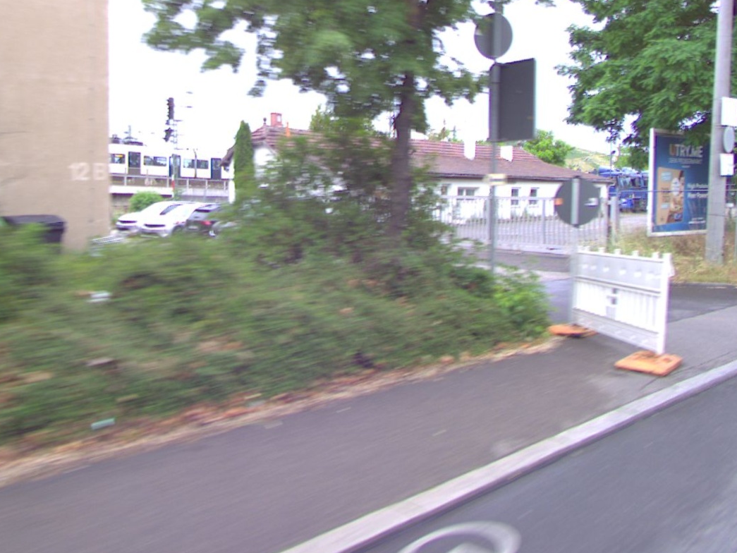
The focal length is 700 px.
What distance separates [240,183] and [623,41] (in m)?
16.8

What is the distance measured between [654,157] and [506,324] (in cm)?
1361

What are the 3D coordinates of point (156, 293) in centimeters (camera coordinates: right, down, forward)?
(-185, 15, 596)

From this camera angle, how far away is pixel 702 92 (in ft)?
61.9

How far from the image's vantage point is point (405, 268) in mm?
8306

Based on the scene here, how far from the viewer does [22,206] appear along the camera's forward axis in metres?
14.7

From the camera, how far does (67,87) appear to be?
15.2 meters

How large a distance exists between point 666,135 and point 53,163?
16093mm

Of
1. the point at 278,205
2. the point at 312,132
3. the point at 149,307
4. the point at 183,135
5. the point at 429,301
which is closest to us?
the point at 149,307

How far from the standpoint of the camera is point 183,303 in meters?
5.87

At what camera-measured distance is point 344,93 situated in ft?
28.9

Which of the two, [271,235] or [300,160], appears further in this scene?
[300,160]

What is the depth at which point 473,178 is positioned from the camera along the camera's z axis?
37.5 metres

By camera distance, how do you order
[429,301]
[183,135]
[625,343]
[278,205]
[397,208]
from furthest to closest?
[183,135]
[278,205]
[397,208]
[625,343]
[429,301]

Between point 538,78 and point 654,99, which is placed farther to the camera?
point 654,99

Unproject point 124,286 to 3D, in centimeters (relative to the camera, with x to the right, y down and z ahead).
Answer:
(-218, 10, 604)

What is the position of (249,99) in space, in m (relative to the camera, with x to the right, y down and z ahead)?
(-1.57, -2.25, 9.02)

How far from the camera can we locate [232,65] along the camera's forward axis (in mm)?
9068

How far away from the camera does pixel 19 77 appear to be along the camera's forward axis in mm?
14307

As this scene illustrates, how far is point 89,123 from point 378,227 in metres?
8.99

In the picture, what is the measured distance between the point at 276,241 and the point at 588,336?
4037 mm

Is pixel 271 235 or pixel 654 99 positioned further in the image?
pixel 654 99

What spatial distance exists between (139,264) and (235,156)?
28114mm
